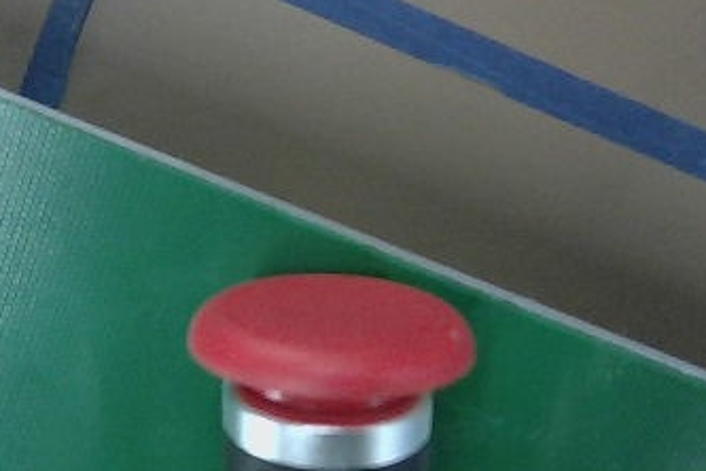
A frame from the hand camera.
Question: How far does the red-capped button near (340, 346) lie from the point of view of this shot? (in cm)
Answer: Around 13.4 centimetres

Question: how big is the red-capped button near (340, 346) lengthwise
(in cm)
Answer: Around 4.1 centimetres

